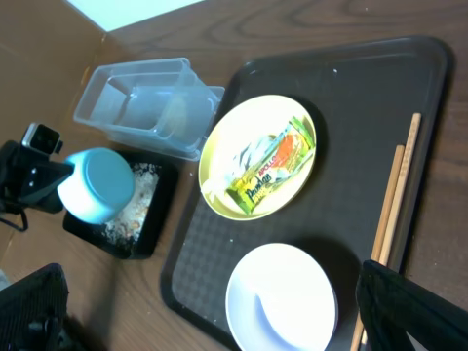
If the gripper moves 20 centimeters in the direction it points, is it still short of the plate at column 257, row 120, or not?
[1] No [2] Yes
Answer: 2
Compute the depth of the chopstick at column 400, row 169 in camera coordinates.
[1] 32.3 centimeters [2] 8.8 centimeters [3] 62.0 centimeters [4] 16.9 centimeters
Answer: 1
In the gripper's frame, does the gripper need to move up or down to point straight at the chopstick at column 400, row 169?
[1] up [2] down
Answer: 2
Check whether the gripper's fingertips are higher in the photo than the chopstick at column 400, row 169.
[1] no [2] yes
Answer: 1
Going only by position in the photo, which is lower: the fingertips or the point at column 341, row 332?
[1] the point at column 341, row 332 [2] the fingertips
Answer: 1
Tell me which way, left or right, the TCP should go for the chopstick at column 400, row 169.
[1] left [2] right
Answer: 2
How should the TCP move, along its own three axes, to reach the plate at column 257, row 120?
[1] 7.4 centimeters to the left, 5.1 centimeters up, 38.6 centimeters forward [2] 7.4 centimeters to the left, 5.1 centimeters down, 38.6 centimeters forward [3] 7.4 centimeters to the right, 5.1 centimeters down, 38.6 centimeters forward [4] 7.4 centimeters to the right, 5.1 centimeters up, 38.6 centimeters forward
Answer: 3
